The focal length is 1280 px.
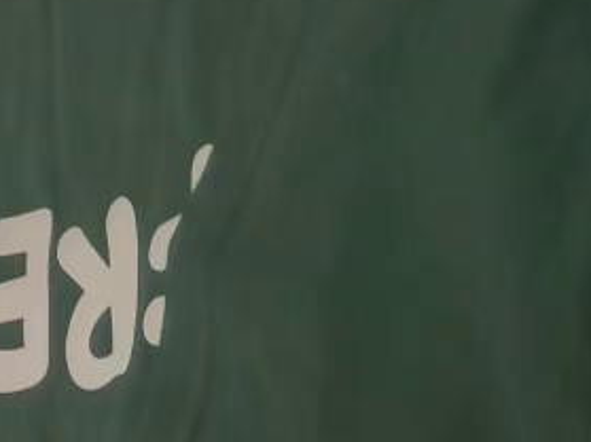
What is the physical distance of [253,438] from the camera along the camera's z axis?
290mm

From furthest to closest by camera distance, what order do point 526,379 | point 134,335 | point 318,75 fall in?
point 134,335, point 318,75, point 526,379

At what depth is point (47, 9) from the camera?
39.8cm

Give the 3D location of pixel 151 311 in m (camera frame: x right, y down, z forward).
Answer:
(-0.037, 0.024, 0.335)

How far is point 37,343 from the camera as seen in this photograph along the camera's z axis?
37.2 centimetres

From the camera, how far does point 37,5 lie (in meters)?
0.40

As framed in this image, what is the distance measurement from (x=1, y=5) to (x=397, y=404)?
22.3 cm

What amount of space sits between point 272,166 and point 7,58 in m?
0.14

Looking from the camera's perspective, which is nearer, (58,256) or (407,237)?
(407,237)

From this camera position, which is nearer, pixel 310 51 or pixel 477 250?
pixel 477 250

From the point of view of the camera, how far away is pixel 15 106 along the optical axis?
40.3cm

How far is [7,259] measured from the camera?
39.1 cm

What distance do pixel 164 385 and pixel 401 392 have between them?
0.270 feet

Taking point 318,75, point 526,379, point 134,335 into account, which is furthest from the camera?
point 134,335

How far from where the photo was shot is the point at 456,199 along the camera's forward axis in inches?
10.07

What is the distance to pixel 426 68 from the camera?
26.7 centimetres

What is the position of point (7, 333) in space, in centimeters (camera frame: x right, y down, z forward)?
(-8.5, 3.3, 38.4)

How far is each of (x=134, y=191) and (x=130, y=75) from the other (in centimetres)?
3.4

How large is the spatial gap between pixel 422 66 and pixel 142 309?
0.11 metres

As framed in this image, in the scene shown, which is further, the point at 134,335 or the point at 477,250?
the point at 134,335

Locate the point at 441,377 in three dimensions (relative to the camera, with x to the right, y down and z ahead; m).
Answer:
(0.029, 0.031, 0.252)

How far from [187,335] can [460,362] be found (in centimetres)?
8.9

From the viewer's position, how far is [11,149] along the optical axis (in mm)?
401
